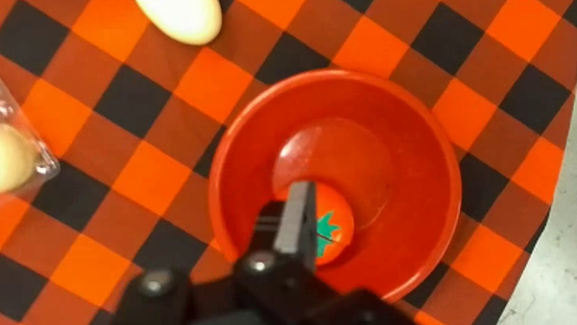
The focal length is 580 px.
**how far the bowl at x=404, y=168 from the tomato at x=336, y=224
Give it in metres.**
0.063 meters

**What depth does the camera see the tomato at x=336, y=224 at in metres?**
0.402 meters

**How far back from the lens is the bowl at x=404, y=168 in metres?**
0.411 meters

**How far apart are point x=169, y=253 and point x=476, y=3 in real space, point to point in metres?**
0.289 meters

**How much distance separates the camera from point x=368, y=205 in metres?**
0.428 meters

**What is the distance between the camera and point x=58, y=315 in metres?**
0.455 meters

